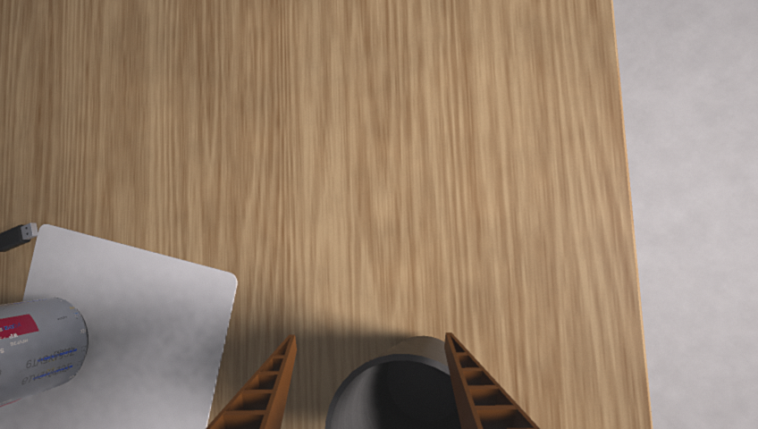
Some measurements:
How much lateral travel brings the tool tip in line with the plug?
31.1 cm left
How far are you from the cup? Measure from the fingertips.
10.4 cm
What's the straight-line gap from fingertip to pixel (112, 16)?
37.1 cm
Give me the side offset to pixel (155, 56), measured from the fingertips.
18.4 cm left
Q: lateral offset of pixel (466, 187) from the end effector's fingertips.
6.5 cm right
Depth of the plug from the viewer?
31.5 cm
